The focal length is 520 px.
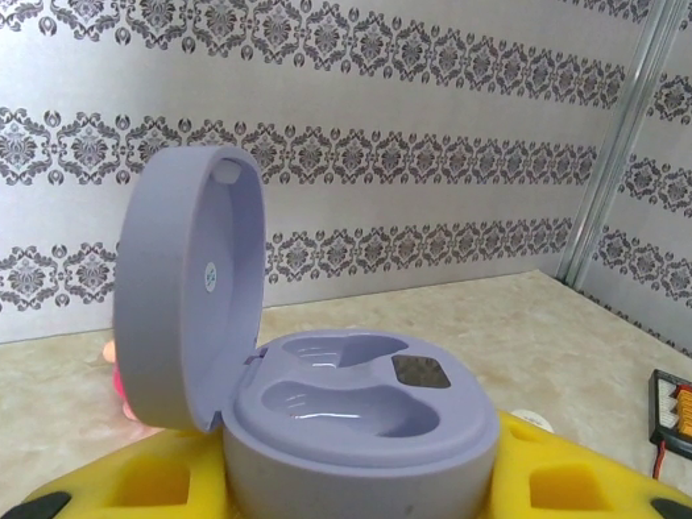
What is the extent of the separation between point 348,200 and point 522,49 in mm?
329

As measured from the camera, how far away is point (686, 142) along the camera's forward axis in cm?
80.2

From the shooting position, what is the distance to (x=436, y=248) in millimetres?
798

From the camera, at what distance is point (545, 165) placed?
84.4 centimetres

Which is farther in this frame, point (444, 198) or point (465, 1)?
point (444, 198)

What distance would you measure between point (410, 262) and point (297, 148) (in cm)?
26.9

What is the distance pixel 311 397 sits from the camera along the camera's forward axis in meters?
0.079

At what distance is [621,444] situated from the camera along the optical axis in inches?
21.36

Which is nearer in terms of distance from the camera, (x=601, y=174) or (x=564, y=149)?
(x=564, y=149)

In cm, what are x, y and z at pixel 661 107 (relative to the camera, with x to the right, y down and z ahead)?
(51.6, -24.9, 83.0)

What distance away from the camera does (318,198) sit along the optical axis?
65.3 cm

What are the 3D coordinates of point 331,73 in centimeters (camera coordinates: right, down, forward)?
(-1.6, -21.3, 59.0)

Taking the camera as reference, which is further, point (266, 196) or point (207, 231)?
point (266, 196)

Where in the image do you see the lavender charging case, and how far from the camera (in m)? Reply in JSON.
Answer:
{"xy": [363, 439], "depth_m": 0.062}

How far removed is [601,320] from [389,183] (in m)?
0.411

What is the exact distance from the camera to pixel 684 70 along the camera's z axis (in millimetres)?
793

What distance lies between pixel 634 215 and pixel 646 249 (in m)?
0.062

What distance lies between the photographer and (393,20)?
0.600 m
